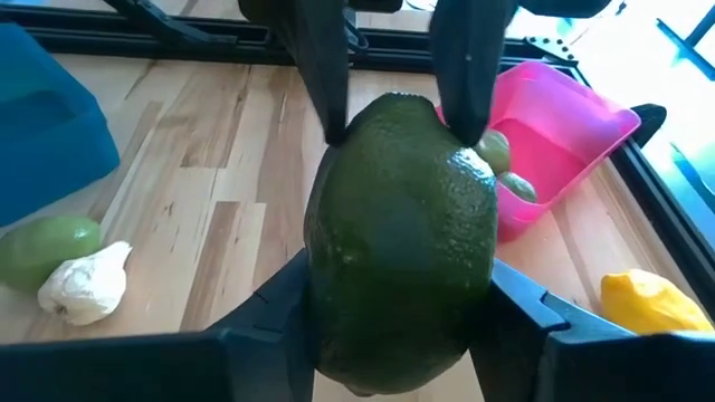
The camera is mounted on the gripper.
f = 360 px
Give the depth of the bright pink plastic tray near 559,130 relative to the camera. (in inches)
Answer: 15.7 in
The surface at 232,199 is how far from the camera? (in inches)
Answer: 12.7 in
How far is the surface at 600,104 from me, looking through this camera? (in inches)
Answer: 14.2 in
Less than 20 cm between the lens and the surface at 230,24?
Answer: no
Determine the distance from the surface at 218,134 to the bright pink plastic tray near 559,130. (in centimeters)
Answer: 36.7 cm
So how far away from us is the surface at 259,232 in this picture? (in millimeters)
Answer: 303 mm
